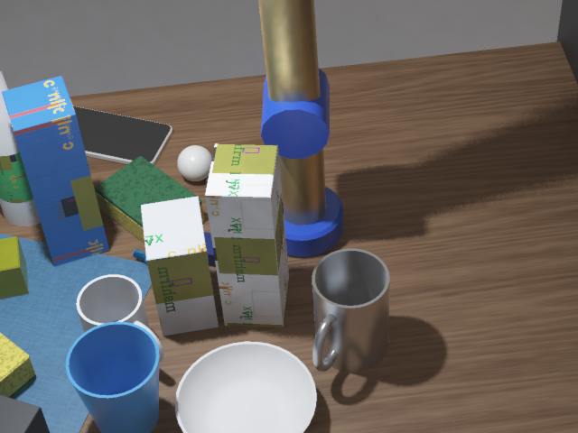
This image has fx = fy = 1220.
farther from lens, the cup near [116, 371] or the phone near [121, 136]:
phone
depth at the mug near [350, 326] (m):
1.2
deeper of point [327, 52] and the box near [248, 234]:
point [327, 52]
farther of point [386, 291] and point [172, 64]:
point [172, 64]
